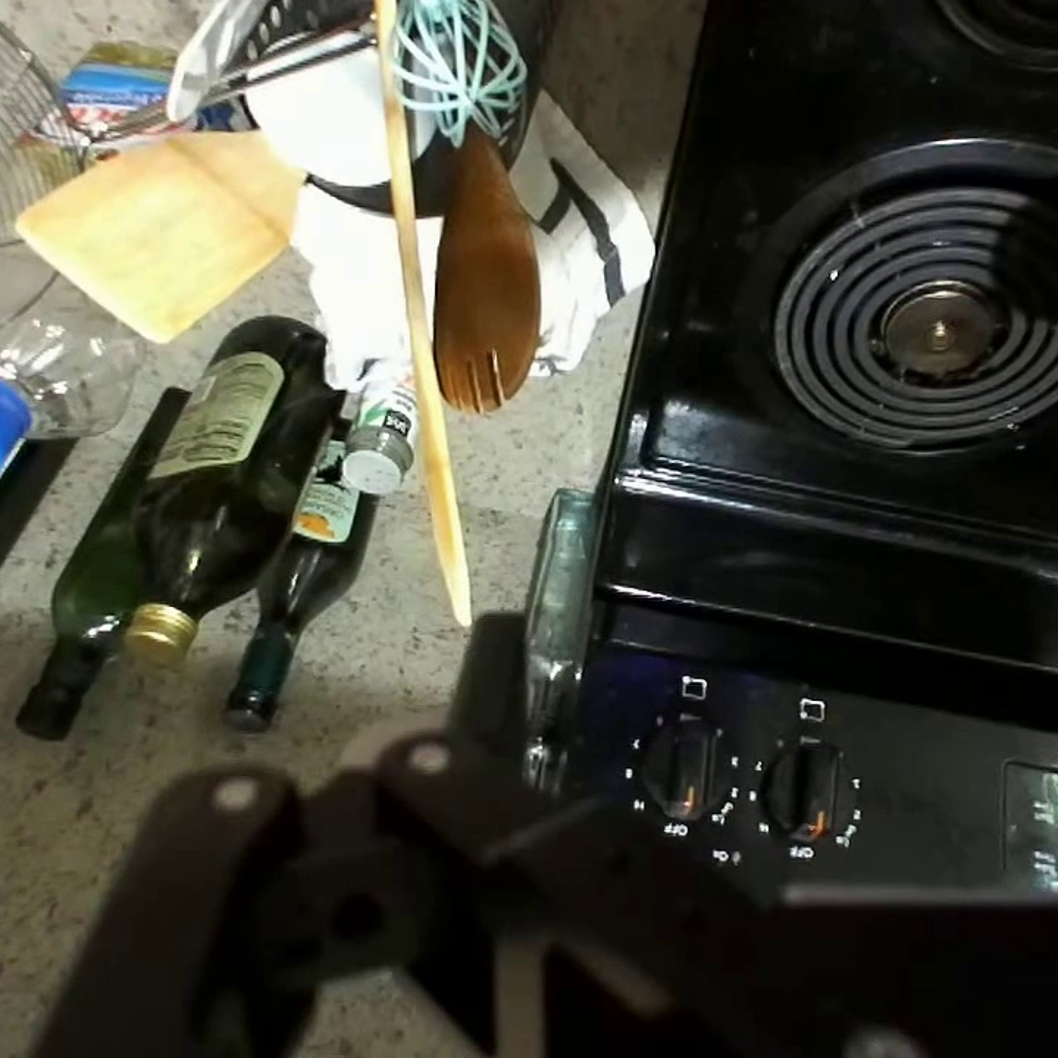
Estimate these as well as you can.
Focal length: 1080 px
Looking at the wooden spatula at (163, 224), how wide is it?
6 centimetres
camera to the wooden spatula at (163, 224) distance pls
38 centimetres
